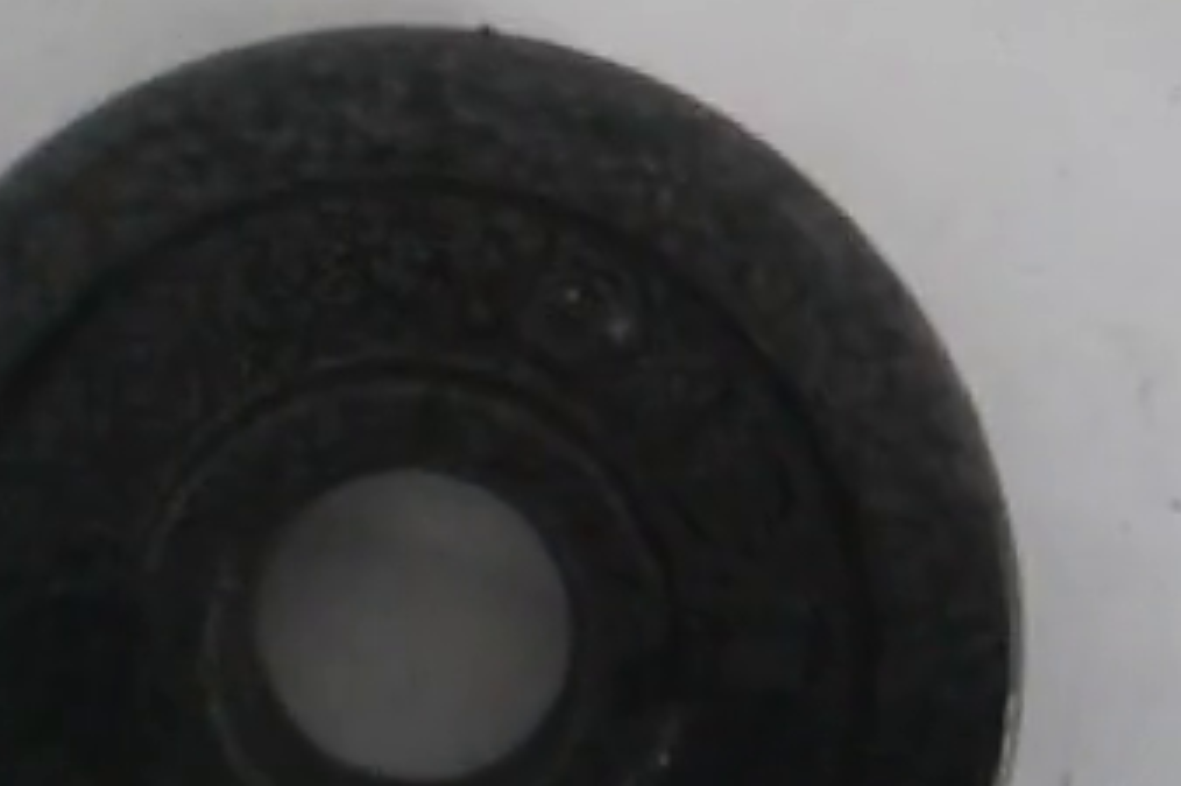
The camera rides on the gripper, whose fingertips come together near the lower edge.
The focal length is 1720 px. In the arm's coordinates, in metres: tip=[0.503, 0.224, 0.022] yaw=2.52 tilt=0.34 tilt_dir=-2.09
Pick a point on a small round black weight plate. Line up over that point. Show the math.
Small round black weight plate: at (644, 413)
Where the gripper would land: (563, 710)
Offset right in the image: about 0.005 m
Offset up in the image: about 0.023 m
Image right, in the arm's axes = (cos(yaw), sin(yaw)) = (cos(2.52), sin(2.52)) = (-0.813, 0.582)
Image up, in the arm's axes = (-sin(yaw), cos(yaw)) = (-0.582, -0.813)
Move = offset right * image right + offset up * image up = 0.005 * (-0.813, 0.582) + 0.023 * (-0.582, -0.813) = (-0.017, -0.016) m
Goal = tip + move = (0.503, 0.224) + (-0.017, -0.016) = (0.486, 0.208) m
Length of the move = sqrt((-0.017)^2 + (-0.016)^2) = 0.023 m
Already lined up (within 0.02 m)? 0.023 >= 0.02, so no
